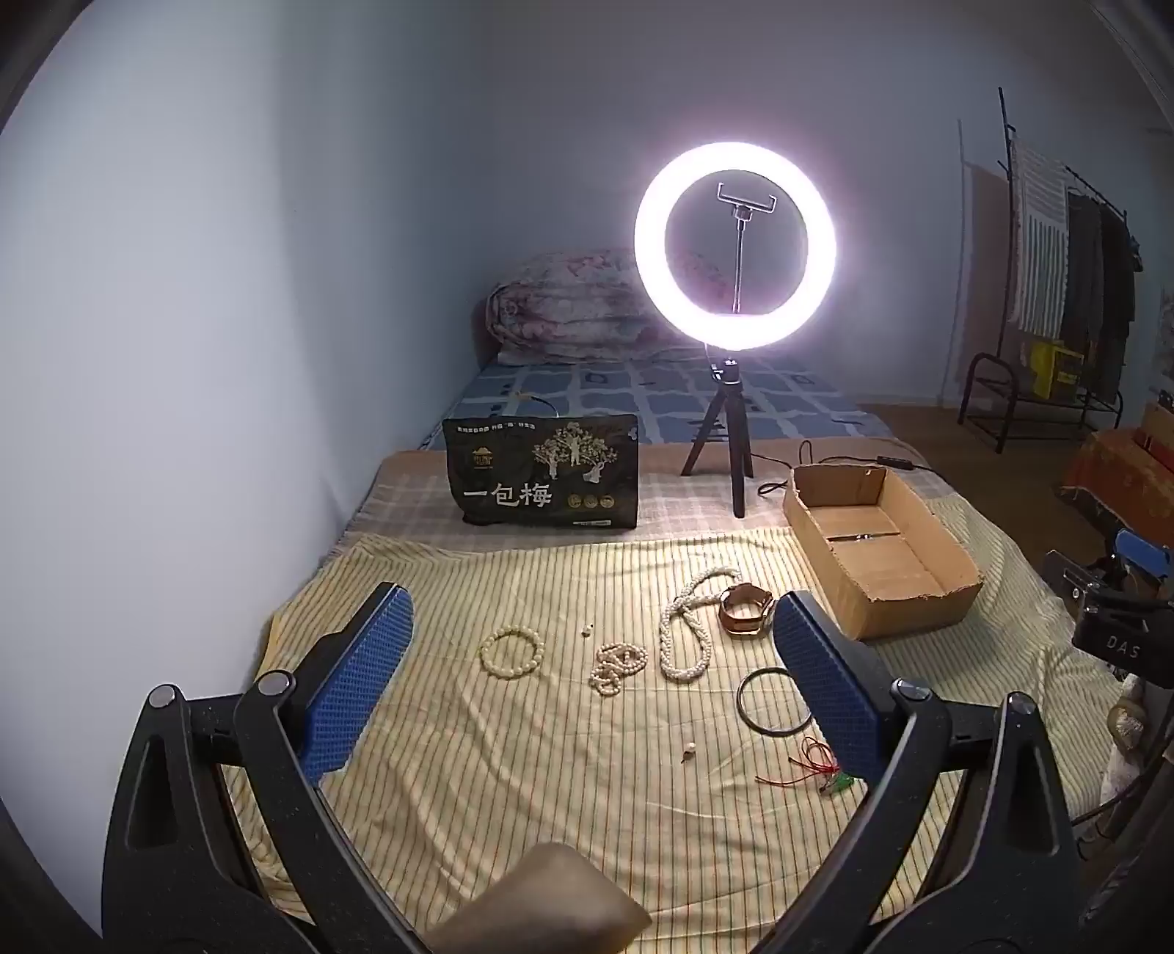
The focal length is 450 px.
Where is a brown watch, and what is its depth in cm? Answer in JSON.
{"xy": [743, 594], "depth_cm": 43.7}
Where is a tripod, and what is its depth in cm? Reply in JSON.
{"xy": [727, 376], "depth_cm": 56.6}
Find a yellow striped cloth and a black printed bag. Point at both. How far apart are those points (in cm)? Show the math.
Yellow striped cloth: pixel (467, 770), depth ≈ 28.1 cm
Black printed bag: pixel (556, 472), depth ≈ 54.6 cm
Offset across the image ≈ 23.2 cm
Depth offset = 54.6 - 28.1 = 26.5 cm
Straight-line distance = sqrt(offset across the image^2 + depth offset^2) = sqrt(23.2^2 + 26.5^2) = 35.2 cm
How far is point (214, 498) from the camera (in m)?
0.32
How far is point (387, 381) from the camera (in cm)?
73.1
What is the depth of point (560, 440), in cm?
52.9
